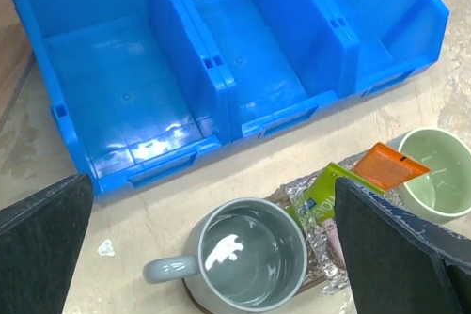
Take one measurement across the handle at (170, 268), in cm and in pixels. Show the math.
Physical size ≈ 4.5 cm
Edge pixels: (143, 274), (197, 263)
Apparent size = √((197 − 143)² + (274 − 263)²) = 55 px
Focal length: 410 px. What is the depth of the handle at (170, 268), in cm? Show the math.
Distance from the camera = focal length × physical size ÷ apparent size = 410 × 4.5 ÷ 55 = 33.5 cm
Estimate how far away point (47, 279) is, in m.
0.112
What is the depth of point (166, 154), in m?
0.410
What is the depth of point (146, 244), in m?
0.424
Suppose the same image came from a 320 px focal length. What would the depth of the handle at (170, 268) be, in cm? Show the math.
Distance from the camera = focal length × physical size ÷ apparent size = 320 × 4.5 ÷ 55 = 26.2 cm
